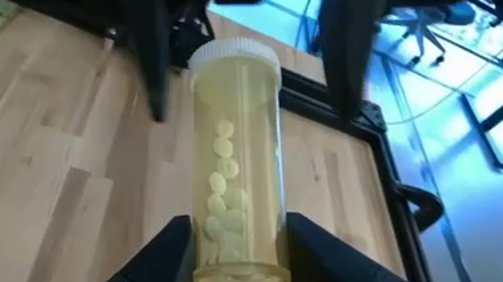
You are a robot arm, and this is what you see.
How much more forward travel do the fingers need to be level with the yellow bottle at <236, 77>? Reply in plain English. The gripper's remaining advance to be level with the yellow bottle at <236, 77> is 0.021 m.
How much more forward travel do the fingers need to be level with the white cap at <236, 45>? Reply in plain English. The gripper's remaining advance to be level with the white cap at <236, 45> is 0.030 m.
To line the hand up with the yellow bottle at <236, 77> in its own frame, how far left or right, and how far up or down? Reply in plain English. In the tool frame, pointing the fingers straight at the yellow bottle at <236, 77> calls for a shift of 0.001 m to the left and 0.035 m up.
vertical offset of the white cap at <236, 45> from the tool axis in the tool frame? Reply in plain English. The up/down offset of the white cap at <236, 45> from the tool axis, in the tool frame, is 0.042 m up.
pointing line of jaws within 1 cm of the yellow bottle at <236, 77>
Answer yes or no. no
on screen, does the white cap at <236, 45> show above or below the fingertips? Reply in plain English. In the frame, the white cap at <236, 45> is above the fingertips.
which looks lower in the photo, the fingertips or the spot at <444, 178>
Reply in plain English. In the photo, the fingertips appear lower than the spot at <444, 178>.
